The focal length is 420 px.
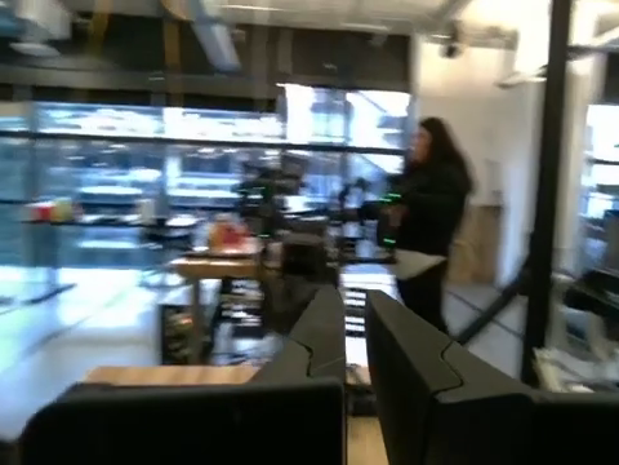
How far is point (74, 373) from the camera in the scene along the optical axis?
2.54 metres

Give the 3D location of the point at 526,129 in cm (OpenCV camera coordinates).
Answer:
(225.8, -106.5, 422.5)

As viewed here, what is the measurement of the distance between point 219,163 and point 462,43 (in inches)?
108.48

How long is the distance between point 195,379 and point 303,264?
15.50 inches

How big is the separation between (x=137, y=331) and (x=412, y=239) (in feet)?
7.62

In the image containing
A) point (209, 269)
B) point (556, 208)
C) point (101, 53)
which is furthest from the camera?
point (101, 53)

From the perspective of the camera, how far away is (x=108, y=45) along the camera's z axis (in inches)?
164.72

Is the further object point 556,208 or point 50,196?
point 50,196

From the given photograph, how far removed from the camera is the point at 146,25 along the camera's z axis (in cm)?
417.6

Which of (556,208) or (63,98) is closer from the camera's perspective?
(556,208)

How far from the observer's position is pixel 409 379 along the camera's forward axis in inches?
2.66

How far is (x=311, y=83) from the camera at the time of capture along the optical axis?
425.1 cm

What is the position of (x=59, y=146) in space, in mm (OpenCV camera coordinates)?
(-2472, -852, 4238)

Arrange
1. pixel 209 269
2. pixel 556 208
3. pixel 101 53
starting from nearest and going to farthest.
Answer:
pixel 556 208, pixel 209 269, pixel 101 53

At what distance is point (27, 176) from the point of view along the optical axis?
13.952 ft

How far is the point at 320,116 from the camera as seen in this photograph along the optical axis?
424.0 cm

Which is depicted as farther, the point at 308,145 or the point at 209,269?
the point at 308,145

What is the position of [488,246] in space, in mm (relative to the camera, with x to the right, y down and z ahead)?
(1913, 144, 4375)

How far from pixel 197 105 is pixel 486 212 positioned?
317.0 cm

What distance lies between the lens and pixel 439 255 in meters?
1.94

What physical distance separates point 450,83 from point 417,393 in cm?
468.3

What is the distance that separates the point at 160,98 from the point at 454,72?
2987mm

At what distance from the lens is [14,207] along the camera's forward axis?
4262mm
